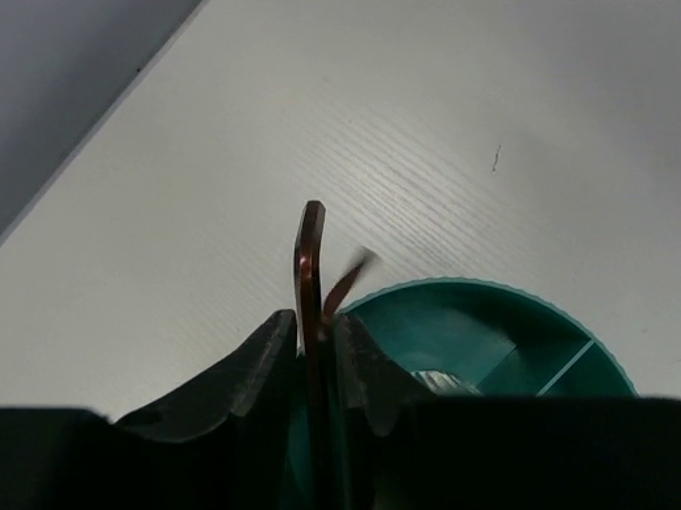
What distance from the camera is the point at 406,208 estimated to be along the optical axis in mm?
290

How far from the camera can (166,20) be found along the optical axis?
33.7 cm

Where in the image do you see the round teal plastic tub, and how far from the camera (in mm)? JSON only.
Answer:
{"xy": [484, 304], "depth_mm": 217}

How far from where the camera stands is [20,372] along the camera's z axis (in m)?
0.293

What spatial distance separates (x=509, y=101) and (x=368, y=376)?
24.5cm

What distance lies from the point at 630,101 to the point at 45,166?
1.161 feet

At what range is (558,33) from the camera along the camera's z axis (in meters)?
0.296

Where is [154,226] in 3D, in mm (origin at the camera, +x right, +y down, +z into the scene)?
(-108, -16, 298)

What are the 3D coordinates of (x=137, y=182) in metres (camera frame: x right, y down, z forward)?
(-0.120, -0.043, 0.301)

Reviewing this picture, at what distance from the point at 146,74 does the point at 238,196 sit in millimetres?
96

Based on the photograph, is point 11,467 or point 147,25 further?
point 147,25

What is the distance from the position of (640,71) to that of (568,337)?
0.184m

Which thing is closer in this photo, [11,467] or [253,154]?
[11,467]

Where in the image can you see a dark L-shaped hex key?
(309, 256)

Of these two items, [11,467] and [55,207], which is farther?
[55,207]

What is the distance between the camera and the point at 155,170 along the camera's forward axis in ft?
0.989

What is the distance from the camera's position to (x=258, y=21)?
0.308 m

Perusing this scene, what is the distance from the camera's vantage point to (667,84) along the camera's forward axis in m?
0.290

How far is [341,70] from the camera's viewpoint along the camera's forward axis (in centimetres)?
30.1
